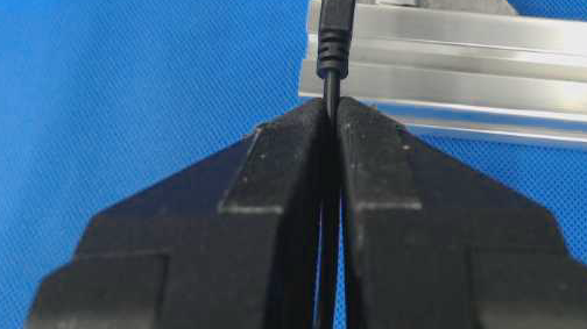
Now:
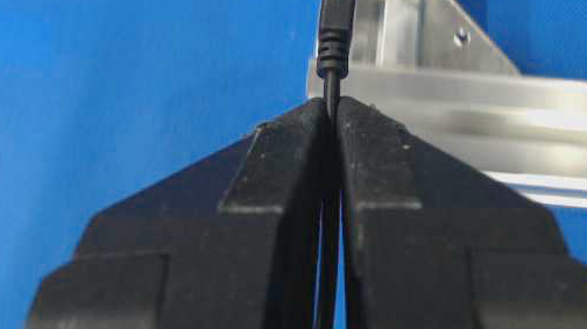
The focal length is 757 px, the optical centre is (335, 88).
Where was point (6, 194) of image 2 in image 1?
[10, 140]
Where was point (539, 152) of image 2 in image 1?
[539, 89]
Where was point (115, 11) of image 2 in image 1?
out of view
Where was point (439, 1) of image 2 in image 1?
out of view
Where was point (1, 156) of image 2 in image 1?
[5, 102]
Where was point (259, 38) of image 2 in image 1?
out of view
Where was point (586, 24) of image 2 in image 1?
out of view
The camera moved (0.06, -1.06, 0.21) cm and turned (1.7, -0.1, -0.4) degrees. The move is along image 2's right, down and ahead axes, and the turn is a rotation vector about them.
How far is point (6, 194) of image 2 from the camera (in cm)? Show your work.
Same point in image 1: (10, 140)
Lens distortion: small
With the camera's turn undone = (10, 140) rotated by (-1.7, 0.1, 0.4) degrees = (10, 160)
Shift in y = 160 - 194 = -34 px
Pixels from centre = 160 - 88 = 72 px
Depth = (focal length · move down - pixels from centre · move ahead) / shift = (757 · (-1.06) - 72 · 0.21) / (-34) = (-802.42 - 15.12) / (-34) = -817.54 / (-34) = 24.0 cm
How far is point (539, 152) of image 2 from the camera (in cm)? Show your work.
Same point in image 1: (539, 89)
Lens distortion: small
With the camera's turn undone = (539, 89) rotated by (-1.7, 0.1, 0.4) degrees = (540, 113)
Shift in y = 113 - 152 = -39 px
Pixels from centre = 113 - 88 = 25 px
Depth = (focal length · move down - pixels from centre · move ahead) / shift = (757 · (-1.06) - 25 · 0.21) / (-39) = (-802.42 - 5.25) / (-39) = -807.67 / (-39) = 20.7 cm
